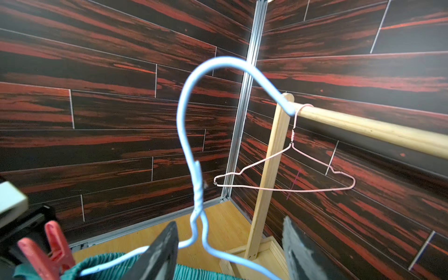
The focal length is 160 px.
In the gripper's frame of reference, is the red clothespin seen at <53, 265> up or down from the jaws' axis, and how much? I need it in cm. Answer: Move the gripper 8.5 cm down.
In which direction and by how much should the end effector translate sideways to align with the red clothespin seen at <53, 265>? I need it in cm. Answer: Best guess: 17.1 cm left.
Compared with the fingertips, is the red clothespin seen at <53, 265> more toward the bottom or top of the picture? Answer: The red clothespin seen at <53, 265> is closer to the bottom edge than the fingertips.
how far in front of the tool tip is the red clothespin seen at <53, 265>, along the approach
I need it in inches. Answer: Something like 0.9 in.
